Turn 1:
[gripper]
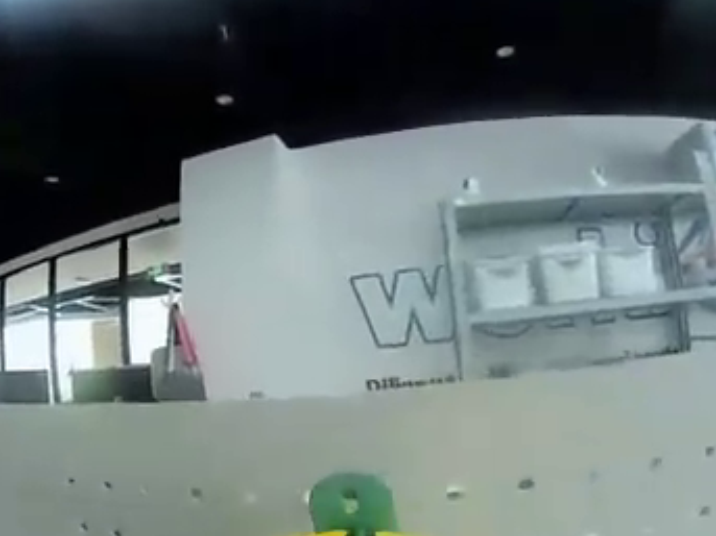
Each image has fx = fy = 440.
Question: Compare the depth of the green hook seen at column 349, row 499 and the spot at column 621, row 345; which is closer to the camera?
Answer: the green hook seen at column 349, row 499

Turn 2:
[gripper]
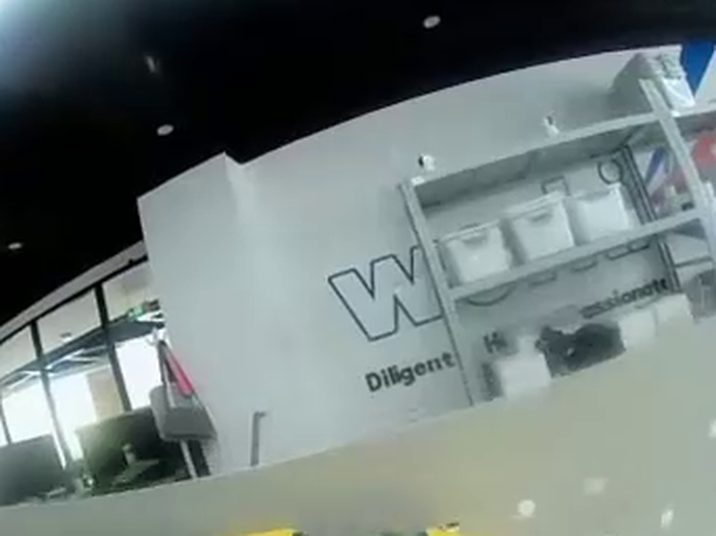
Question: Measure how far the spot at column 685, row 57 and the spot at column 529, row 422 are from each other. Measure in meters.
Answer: 3.74 m

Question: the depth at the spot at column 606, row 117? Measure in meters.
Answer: 2.47 m

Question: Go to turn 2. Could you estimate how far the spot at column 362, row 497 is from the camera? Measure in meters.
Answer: 0.13 m

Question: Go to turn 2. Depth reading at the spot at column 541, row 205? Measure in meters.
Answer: 1.91 m

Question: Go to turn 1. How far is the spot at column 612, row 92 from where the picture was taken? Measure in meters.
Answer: 2.47 m

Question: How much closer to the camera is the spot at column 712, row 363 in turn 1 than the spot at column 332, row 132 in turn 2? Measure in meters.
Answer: 2.69 m

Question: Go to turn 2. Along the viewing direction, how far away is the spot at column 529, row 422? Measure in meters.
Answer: 0.12 m

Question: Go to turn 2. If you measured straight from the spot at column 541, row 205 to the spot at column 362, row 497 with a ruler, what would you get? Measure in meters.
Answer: 2.00 m

